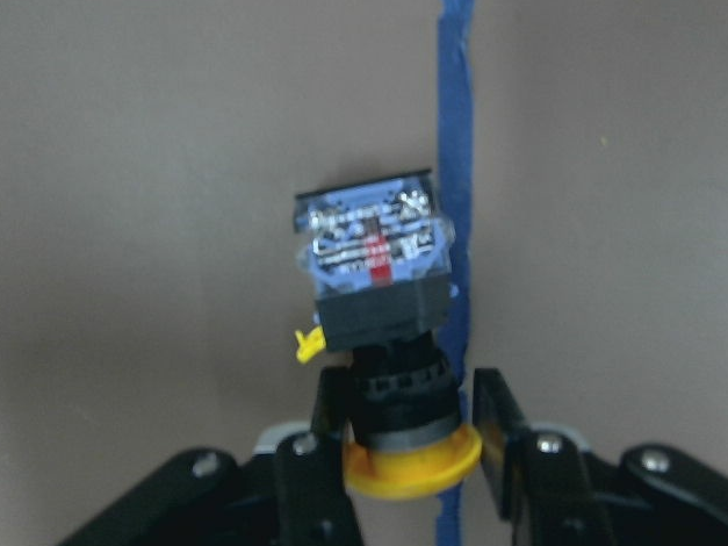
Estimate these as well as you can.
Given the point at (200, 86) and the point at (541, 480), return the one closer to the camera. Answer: the point at (541, 480)
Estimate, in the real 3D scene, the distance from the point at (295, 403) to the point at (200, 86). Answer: 94mm
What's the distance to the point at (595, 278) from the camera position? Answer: 160mm
